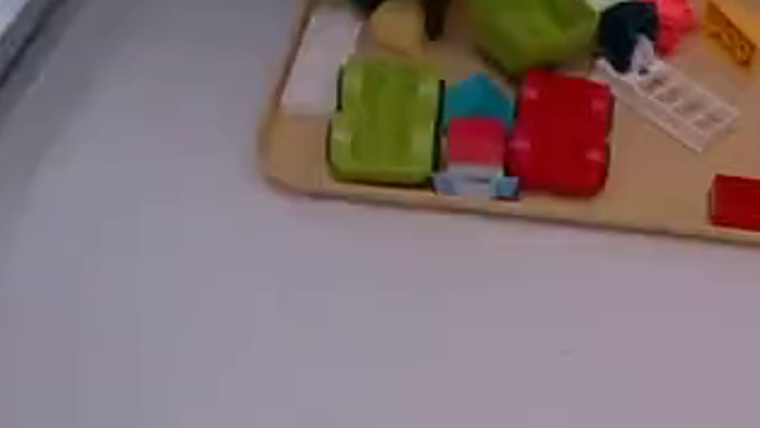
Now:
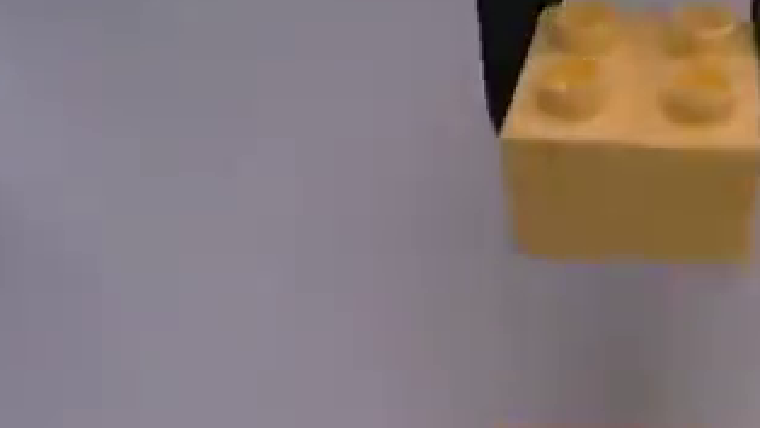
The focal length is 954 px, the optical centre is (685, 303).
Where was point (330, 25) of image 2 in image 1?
[250, 361]
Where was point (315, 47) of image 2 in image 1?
[237, 384]
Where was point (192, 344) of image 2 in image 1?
out of view
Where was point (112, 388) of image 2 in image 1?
out of view
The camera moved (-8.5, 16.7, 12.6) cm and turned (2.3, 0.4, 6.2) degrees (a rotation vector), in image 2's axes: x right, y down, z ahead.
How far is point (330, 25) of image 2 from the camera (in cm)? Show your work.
Same point in image 1: (250, 361)
Lens distortion: small
Without the rotation = (250, 361) rotated by (-2.3, -0.4, -6.2) degrees = (251, 447)
Shift in y = 447 − 25 = 422 px
Pixels from centre = 447 − 303 = 144 px
Depth = (focal length × move down − pixels from centre × move ahead) ÷ shift = (954 × 16.7 − 144 × 12.6) ÷ 422 = (15931.8 − 1814.4) ÷ 422 = 14117.4 ÷ 422 = 33.5 cm
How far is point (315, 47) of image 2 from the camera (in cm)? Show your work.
Same point in image 1: (237, 384)
Lens distortion: small
Without the rotation = (237, 384) rotated by (-2.3, -0.4, -6.2) degrees = (240, 472)
Shift in y = 472 − 47 = 425 px
Pixels from centre = 472 − 303 = 169 px
Depth = (focal length × move down − pixels from centre × move ahead) ÷ shift = (954 × 16.7 − 169 × 12.6) ÷ 425 = (15931.8 − 2129.4) ÷ 425 = 13802.4 ÷ 425 = 32.5 cm
